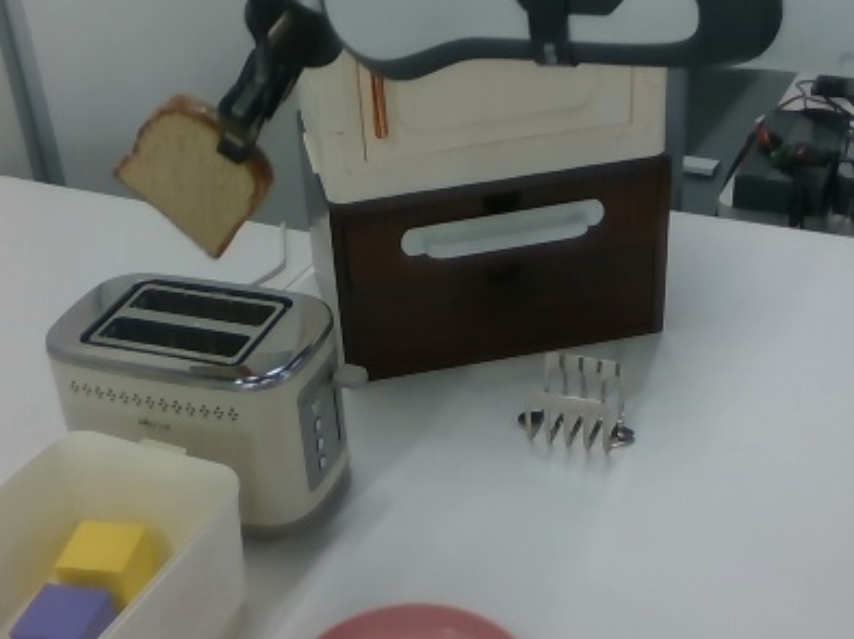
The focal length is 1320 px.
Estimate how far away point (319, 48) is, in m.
0.904
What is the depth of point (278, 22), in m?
0.892
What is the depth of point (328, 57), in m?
0.917
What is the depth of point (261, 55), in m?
0.915
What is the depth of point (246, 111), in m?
0.921
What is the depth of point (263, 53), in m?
0.913
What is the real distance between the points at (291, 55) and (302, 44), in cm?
1.2
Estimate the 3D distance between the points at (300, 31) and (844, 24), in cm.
37.3
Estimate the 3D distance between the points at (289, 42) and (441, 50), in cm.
20.1
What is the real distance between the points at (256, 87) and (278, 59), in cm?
2.7
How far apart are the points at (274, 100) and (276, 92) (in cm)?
0.7
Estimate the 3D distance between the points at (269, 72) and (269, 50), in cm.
1.8
